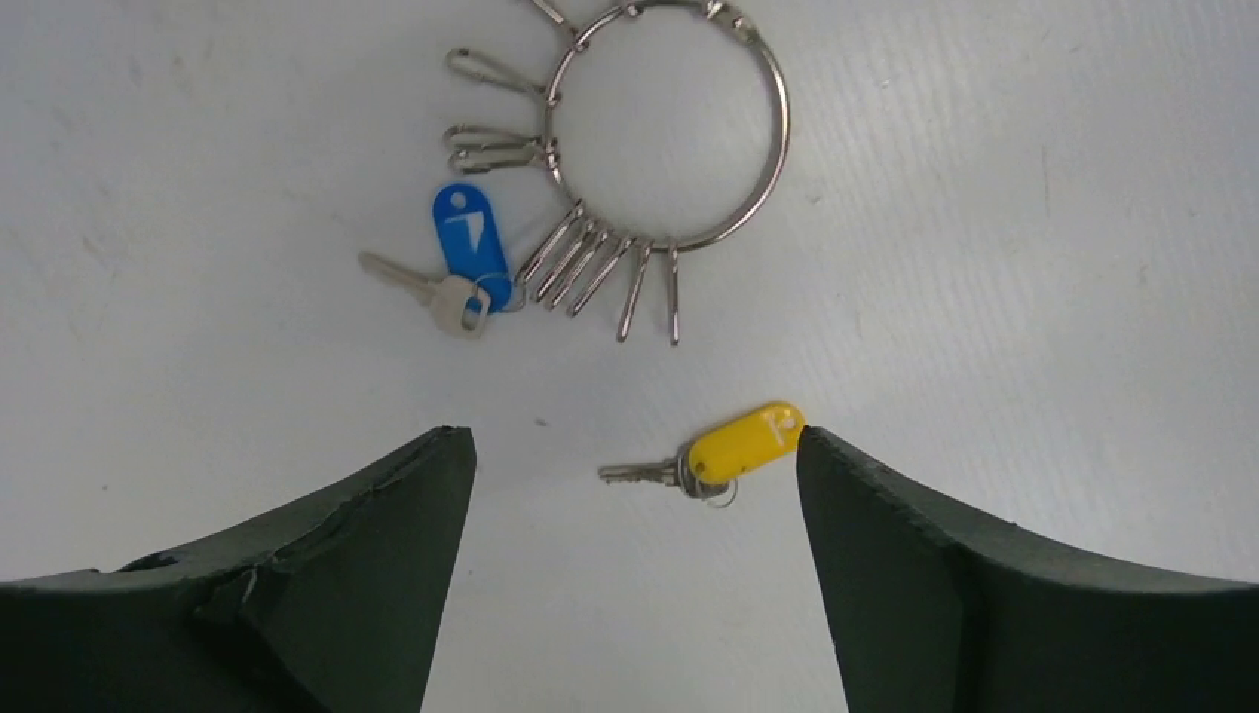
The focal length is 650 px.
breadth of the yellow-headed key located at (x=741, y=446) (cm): 2.2
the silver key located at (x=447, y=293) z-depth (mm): 250
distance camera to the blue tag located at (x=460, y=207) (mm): 239
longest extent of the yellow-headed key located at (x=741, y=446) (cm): 5.0
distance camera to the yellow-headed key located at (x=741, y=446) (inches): 10.2
